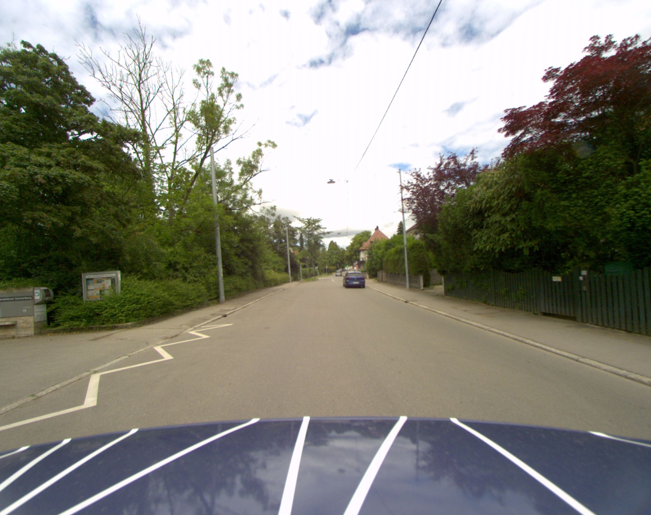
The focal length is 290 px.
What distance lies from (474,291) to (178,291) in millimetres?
12058

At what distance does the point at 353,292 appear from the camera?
20744 millimetres

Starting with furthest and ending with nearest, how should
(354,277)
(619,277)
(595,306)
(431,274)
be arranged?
(354,277) > (431,274) > (595,306) > (619,277)

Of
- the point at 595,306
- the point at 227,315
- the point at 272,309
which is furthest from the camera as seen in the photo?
the point at 272,309

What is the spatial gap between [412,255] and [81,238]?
54.8 feet

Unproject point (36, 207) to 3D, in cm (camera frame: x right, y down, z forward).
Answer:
(-898, -156, 844)

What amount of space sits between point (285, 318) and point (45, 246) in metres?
9.94

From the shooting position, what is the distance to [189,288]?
13.3 metres

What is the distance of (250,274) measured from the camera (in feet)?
78.9

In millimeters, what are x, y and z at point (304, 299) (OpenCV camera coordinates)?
(-1300, 2558, 17250)

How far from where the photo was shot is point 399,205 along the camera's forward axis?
1602 cm

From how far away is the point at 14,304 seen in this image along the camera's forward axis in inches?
328

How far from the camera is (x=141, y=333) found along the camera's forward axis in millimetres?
8585

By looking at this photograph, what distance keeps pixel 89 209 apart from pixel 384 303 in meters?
12.6

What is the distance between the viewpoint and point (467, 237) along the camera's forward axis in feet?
35.9

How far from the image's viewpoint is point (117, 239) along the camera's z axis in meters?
9.69

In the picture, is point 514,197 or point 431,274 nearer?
point 514,197

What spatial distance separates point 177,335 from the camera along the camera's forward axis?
27.3 ft

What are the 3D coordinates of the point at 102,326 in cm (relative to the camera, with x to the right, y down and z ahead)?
(-726, 223, 876)

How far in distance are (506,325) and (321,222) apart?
48.1m

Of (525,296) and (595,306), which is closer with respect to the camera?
(595,306)

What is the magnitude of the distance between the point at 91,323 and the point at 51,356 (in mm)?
2974

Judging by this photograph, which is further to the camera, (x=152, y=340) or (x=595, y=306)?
(x=152, y=340)
